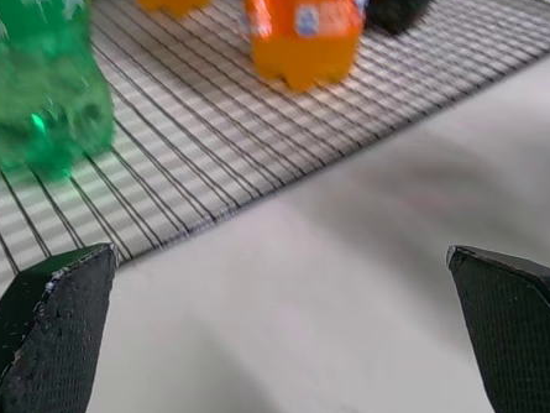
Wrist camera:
**Question:** How far into the scene is the point at (375, 176), counting from the camera? Measure in inches. Number only.
**Answer:** 8.9

**Question:** Does the point at (331, 229) fall at a range of less than 17 inches from the camera? Write 1 for yes and 0 for no.
**Answer:** 1

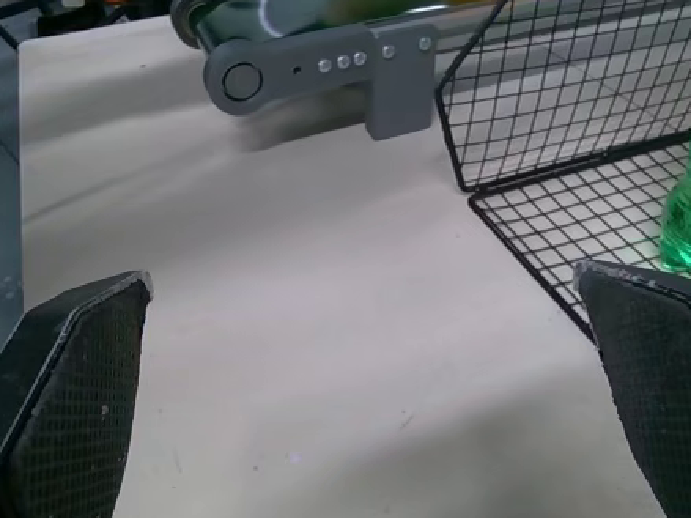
**Question:** How far into the scene is the point at (658, 436), counting from the camera? Measure in inches. Number only.
**Answer:** 3.3

**Question:** Does the point at (44, 246) fall at a range of less than 28 inches from the camera? Write 1 for yes and 0 for no.
**Answer:** 1

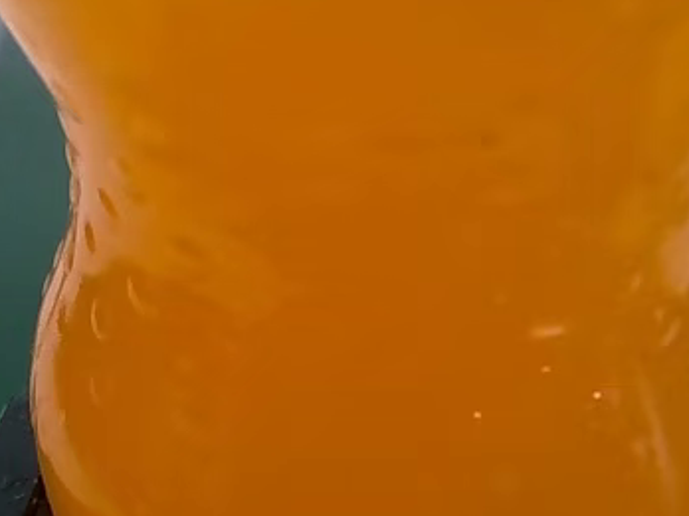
**Question:** How far into the scene is the point at (52, 346), counting from the camera? Measure in inches. Number only.
**Answer:** 2.4

**Question:** Does the point at (131, 4) fall at a range of less than 2.5 inches from the camera? Write 1 for yes and 0 for no.
**Answer:** 1

